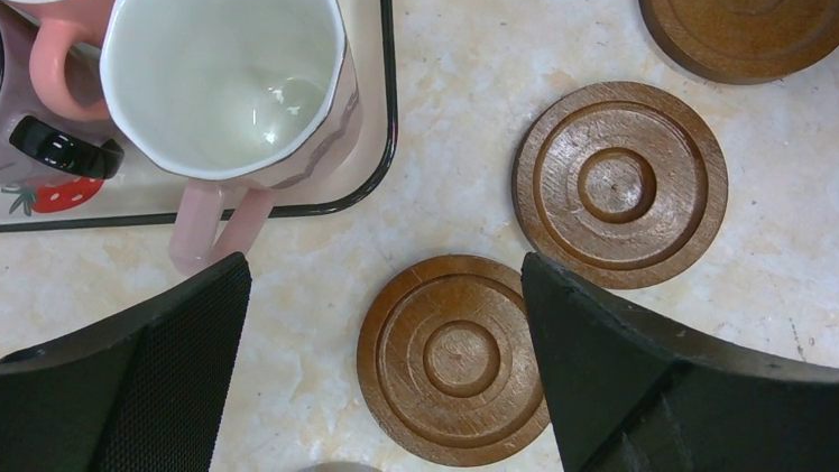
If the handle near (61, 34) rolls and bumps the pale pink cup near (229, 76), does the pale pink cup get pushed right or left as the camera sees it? right
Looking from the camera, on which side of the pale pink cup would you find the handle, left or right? left
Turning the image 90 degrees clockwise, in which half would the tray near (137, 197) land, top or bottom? top
